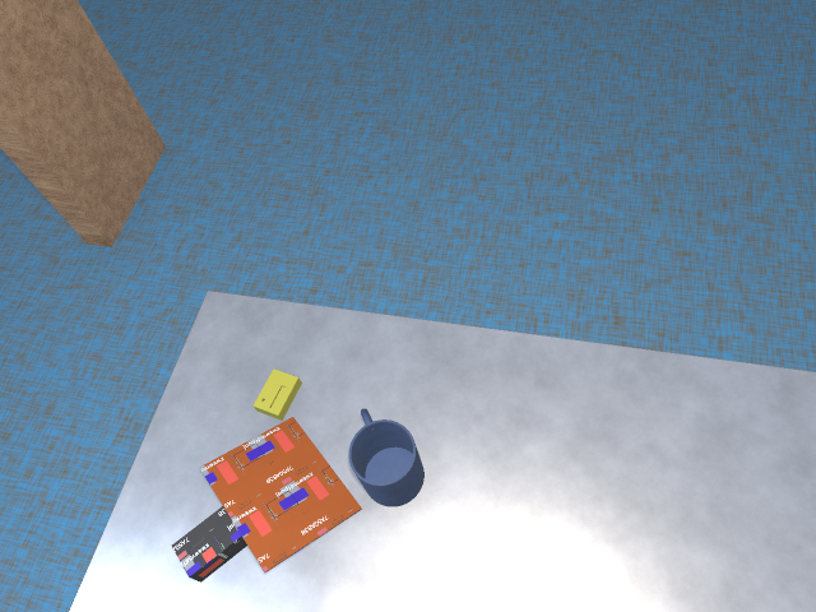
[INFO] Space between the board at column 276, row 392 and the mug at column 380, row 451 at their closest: 123 mm
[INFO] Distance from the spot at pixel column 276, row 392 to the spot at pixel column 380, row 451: 172 mm
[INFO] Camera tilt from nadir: 32°
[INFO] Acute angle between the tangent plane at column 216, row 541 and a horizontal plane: 0°
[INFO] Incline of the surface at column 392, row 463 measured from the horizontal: 0°
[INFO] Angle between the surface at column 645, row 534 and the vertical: 90°
